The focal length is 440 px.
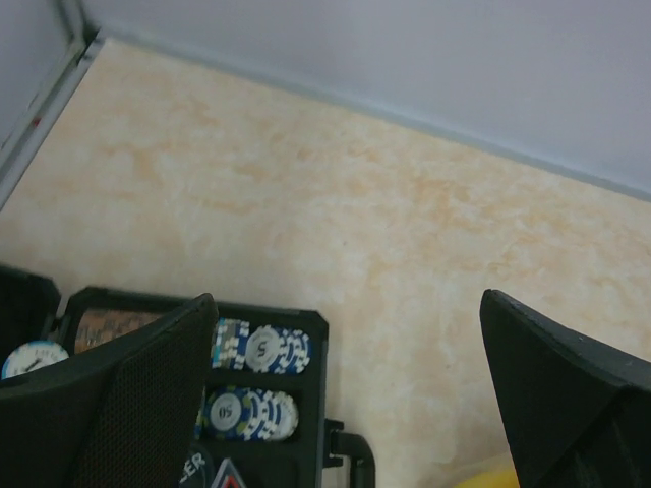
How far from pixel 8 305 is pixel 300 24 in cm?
40.8

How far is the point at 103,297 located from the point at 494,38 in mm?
477

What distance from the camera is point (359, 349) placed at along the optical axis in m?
0.436

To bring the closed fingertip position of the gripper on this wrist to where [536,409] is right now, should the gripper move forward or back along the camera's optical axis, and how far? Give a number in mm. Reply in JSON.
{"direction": "back", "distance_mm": 48}

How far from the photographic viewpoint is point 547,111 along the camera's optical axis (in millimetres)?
557

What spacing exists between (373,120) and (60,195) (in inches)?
14.43

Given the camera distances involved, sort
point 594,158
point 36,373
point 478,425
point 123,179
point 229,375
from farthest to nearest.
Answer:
point 594,158
point 123,179
point 478,425
point 229,375
point 36,373

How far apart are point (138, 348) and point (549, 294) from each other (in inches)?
20.47

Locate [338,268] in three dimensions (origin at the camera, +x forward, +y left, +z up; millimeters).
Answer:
(469, -14, -26)

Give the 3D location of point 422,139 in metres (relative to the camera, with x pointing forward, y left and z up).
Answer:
(0.577, -0.130, 0.138)

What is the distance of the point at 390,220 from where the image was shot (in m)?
0.510

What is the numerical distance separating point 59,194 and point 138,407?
421 millimetres

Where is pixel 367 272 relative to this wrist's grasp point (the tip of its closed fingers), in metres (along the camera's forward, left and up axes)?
(0.325, -0.037, -0.012)

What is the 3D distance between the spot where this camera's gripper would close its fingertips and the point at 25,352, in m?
0.285

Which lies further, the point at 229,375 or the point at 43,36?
the point at 43,36

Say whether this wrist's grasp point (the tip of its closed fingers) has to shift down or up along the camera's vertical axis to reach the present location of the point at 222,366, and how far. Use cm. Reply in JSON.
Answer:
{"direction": "down", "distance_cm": 7.7}

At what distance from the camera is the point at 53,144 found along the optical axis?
46.5 centimetres

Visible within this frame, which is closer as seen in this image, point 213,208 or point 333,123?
point 213,208

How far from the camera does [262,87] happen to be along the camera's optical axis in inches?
21.98

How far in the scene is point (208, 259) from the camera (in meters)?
0.445

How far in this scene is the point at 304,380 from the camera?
36.2 centimetres

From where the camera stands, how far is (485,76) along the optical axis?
530 mm

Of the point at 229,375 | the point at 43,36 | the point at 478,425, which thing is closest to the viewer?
the point at 229,375

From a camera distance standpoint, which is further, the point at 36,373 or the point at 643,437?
the point at 36,373

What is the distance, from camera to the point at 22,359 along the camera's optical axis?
318mm

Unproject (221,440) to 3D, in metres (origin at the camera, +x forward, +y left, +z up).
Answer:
(0.330, 0.077, -0.146)

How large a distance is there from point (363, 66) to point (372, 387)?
385mm
